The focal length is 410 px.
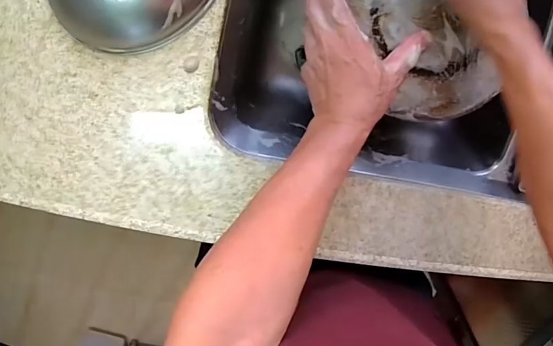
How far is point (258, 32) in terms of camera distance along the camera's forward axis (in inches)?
21.85

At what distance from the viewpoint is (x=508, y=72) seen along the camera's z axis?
0.289 m

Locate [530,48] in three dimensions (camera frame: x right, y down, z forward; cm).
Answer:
(19.7, -10.4, 27.3)

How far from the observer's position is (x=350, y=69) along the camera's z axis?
0.371m

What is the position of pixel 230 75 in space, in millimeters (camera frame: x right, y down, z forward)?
(-54, -109, 456)

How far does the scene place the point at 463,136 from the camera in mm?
564

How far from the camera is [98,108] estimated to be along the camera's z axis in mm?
434

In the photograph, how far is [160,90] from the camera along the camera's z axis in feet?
1.398

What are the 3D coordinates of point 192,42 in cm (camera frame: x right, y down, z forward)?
(-9.0, -13.3, 40.5)

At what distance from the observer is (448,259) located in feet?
1.628

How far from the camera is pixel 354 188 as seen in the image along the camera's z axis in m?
0.463

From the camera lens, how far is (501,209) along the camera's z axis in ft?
1.523
